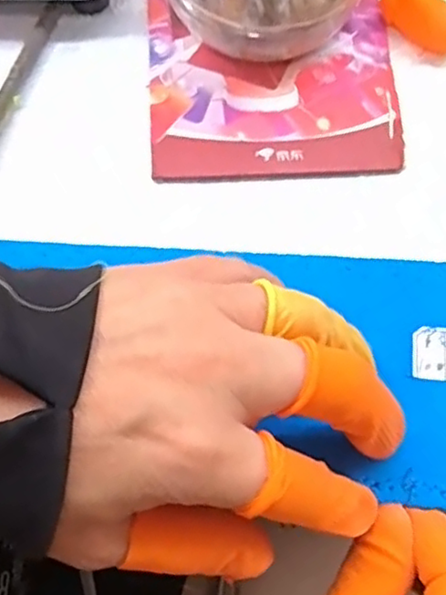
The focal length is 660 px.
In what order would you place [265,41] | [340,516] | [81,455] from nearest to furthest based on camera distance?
[81,455] → [340,516] → [265,41]

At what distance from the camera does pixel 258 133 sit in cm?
25.2

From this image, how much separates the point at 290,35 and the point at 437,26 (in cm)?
5.8

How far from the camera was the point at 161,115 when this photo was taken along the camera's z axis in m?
0.253

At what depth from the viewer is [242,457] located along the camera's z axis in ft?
0.493

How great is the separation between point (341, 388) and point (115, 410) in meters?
0.055

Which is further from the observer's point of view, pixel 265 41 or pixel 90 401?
pixel 265 41

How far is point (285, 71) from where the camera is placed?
0.856 feet

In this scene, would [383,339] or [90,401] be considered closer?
[90,401]

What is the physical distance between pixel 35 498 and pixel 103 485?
1.6 cm

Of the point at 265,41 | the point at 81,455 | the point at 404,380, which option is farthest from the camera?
the point at 265,41

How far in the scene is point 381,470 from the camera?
19.6cm

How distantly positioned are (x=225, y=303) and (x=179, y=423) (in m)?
0.036

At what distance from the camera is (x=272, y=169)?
9.73 inches

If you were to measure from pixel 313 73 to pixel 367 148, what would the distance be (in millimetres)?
38

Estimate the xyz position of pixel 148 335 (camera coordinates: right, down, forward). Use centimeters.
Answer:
(-1.8, 0.9, 15.7)

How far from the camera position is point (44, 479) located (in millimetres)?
144

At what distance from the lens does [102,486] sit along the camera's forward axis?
0.146m

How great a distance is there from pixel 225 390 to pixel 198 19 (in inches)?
6.68

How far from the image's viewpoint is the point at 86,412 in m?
0.147

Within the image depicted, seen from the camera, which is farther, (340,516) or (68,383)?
(340,516)

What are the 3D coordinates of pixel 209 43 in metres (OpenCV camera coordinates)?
(-0.006, -0.098, 0.263)

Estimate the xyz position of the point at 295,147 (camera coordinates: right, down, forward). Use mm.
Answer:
(27, -55, 249)
